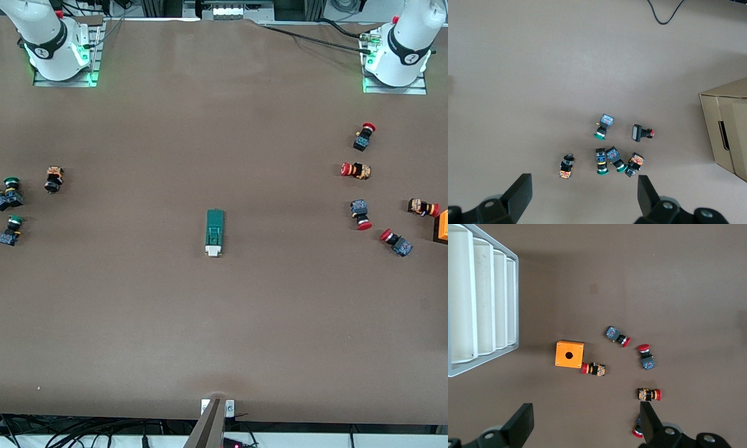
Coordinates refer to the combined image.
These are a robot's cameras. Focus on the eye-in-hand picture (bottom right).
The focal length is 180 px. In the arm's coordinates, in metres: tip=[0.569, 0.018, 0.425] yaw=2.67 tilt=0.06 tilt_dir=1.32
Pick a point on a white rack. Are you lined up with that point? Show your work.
White rack: pixel (481, 303)
Spot straight below the gripper: (594, 338)
Error right in the picture: about -0.255 m
Error up in the picture: about 0.110 m
Picture right, in the arm's axes = (cos(yaw), sin(yaw)) = (cos(2.67), sin(2.67)) = (-0.891, 0.454)
Picture up, in the arm's axes = (-sin(yaw), cos(yaw)) = (-0.454, -0.891)
Move = error right * picture right + error up * picture up = -0.255 * (-0.891, 0.454) + 0.110 * (-0.454, -0.891) = (0.177, -0.214) m
New position = tip + move = (0.569, 0.018) + (0.177, -0.214) = (0.746, -0.196) m
Distance to move = sqrt(0.177^2 + (-0.214)^2) = 0.278 m
Lined up (within 0.02 m)? 0.278 >= 0.02, so no
